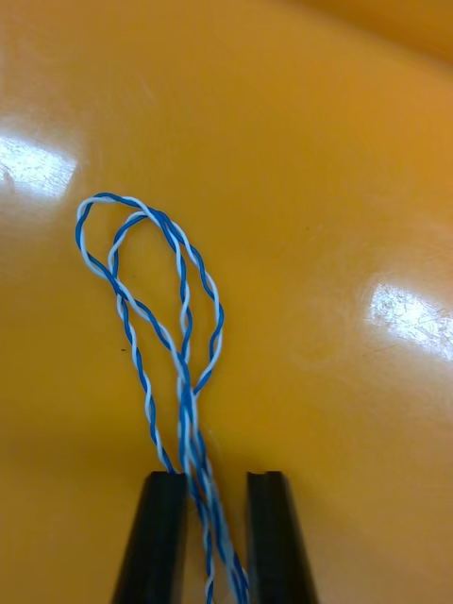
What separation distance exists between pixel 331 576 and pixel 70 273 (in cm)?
11.4

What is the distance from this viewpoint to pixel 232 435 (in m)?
0.105

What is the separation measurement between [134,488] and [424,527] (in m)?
0.084

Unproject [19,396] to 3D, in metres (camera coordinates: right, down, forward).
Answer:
(-0.056, 0.027, 0.104)

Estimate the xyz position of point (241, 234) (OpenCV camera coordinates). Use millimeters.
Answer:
(6, -19, 104)

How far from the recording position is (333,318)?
4.13 inches

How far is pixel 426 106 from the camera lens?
0.105m

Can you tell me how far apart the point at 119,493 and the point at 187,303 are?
2.25 inches

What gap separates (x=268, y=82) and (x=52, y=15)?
2.50 inches

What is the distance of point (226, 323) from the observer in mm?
104

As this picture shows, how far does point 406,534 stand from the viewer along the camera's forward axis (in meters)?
0.106

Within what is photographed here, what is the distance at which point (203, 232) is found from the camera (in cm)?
10.4

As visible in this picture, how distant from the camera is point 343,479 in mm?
105

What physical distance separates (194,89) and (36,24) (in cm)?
4.8

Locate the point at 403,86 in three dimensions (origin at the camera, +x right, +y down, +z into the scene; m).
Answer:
(0.053, -0.061, 0.105)

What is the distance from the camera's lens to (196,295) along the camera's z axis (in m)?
0.104

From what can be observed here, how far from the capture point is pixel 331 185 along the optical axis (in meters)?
0.105
